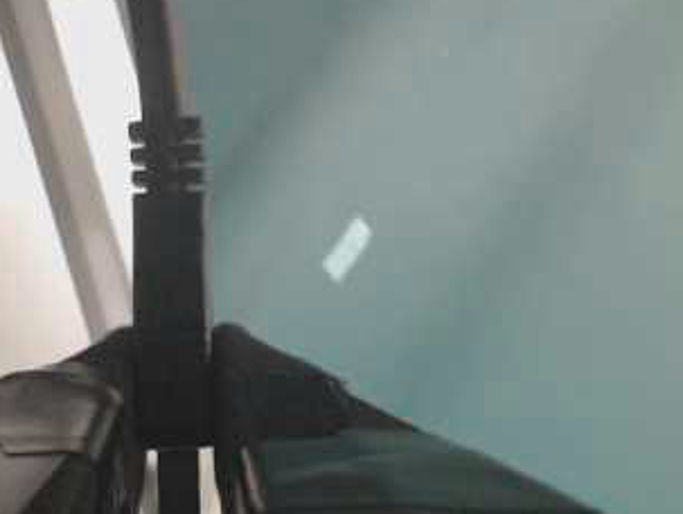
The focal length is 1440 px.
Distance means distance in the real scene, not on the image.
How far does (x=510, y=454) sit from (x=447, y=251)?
0.135 feet

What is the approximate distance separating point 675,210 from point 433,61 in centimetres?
7.5

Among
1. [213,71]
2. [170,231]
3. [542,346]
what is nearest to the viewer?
[170,231]

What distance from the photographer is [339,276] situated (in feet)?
0.827

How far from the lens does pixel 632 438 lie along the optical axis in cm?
30.1

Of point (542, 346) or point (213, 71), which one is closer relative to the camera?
point (213, 71)

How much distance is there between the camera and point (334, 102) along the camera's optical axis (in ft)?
0.827

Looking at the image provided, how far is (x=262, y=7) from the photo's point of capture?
24.2 cm

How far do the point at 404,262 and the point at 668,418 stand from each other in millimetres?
80

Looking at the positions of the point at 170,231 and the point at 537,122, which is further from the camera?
the point at 537,122

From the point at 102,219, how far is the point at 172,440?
0.040 m

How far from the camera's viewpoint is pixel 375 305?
0.257m

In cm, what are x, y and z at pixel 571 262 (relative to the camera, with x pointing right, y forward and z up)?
(4.5, 29.2, -0.1)

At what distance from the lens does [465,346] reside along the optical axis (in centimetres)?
27.1

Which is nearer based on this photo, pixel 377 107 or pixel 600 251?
pixel 377 107

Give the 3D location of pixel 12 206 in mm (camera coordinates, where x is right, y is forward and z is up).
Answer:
(-40, 176, 6)

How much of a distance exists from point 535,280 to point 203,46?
8.7 centimetres

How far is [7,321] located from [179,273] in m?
0.030

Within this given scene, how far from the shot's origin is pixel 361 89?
0.256m

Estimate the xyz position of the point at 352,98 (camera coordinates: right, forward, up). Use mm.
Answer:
(2, 255, 28)

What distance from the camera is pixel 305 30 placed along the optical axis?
0.248 m

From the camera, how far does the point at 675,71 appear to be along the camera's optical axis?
1.033 ft

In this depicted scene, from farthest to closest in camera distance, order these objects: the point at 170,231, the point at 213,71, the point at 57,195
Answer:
the point at 213,71
the point at 57,195
the point at 170,231
